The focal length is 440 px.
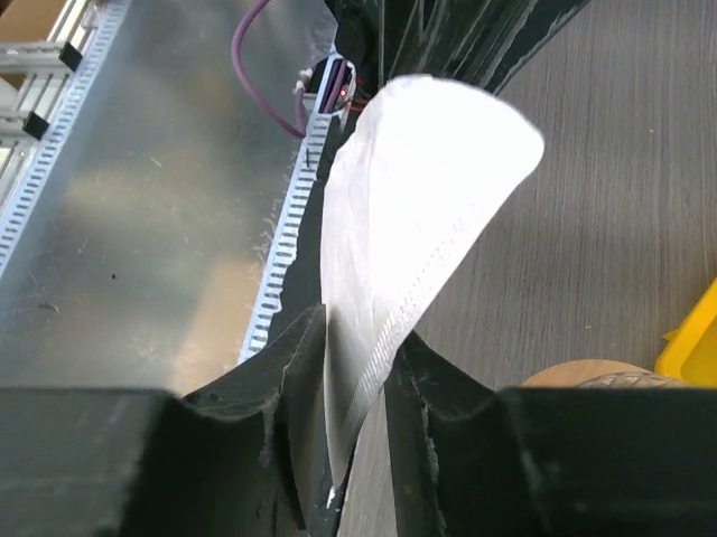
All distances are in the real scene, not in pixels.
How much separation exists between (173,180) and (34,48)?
328mm

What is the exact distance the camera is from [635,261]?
0.376 m

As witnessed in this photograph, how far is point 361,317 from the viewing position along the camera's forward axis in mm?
126

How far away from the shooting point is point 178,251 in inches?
18.77

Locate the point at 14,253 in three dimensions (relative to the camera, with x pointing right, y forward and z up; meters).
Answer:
(-0.420, 0.526, 0.018)

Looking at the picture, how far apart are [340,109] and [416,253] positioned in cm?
42.2

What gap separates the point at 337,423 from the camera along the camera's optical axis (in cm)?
13.8

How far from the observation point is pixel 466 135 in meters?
0.110

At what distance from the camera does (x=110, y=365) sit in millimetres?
449

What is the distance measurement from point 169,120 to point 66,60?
0.205 m

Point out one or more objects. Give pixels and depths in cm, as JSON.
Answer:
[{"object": "coffee filter", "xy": [421, 213], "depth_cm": 11.4}]

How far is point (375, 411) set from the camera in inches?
15.01

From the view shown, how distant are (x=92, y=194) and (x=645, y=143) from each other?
608 mm

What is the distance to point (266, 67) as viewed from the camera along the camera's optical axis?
54.1 centimetres

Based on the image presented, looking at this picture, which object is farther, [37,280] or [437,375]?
[37,280]

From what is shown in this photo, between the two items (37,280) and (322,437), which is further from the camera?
(37,280)

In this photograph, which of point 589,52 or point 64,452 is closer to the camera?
point 64,452

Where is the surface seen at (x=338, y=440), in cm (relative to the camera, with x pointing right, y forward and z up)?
(-0.7, 13.8, -5.4)
